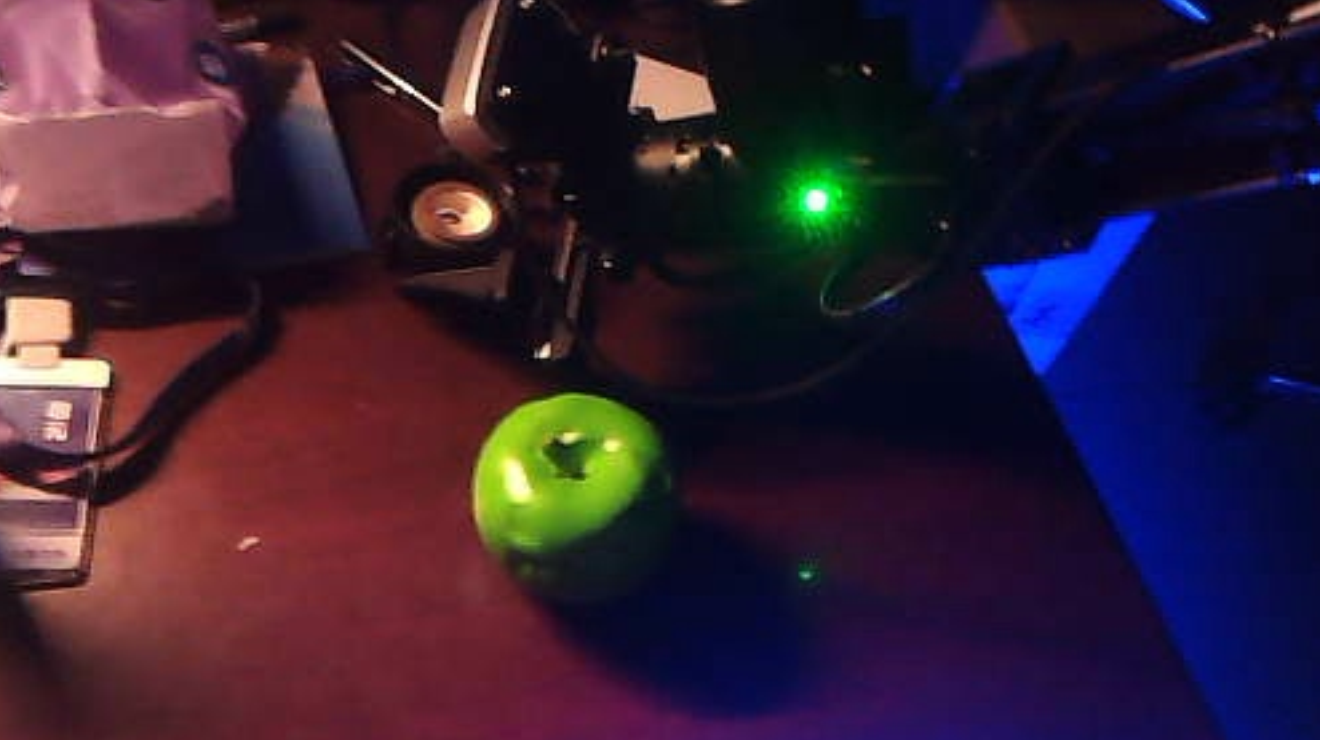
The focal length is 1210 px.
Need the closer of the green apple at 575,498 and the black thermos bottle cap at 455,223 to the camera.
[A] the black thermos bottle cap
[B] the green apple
[B]
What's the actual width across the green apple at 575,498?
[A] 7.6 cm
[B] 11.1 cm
[A]
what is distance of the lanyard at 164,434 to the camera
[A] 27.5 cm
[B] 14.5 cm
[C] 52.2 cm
[C]
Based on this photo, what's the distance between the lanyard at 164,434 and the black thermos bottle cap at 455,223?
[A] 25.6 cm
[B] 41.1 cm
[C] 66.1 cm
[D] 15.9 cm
[D]
